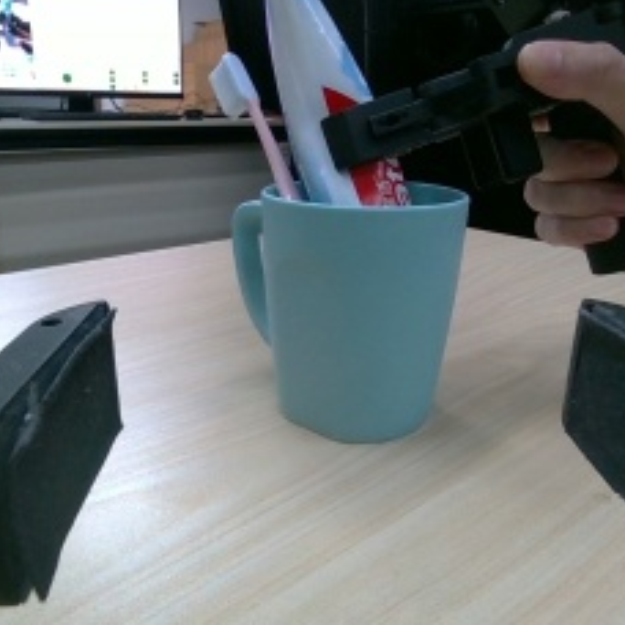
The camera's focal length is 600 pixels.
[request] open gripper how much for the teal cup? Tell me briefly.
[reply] Best guess: 9.5 centimetres.
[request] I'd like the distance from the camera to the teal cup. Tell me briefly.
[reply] About 22.1 centimetres from the camera.
